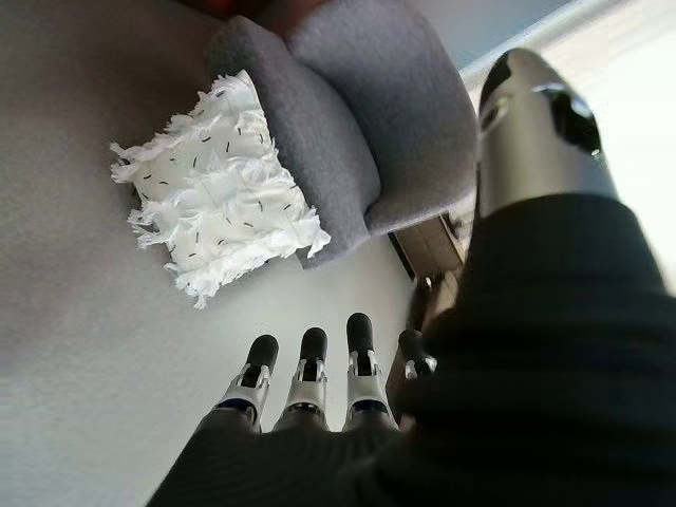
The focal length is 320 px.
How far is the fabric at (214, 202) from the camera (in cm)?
72.4
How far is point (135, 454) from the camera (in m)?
0.62
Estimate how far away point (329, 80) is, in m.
1.12
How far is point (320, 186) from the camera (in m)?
0.82
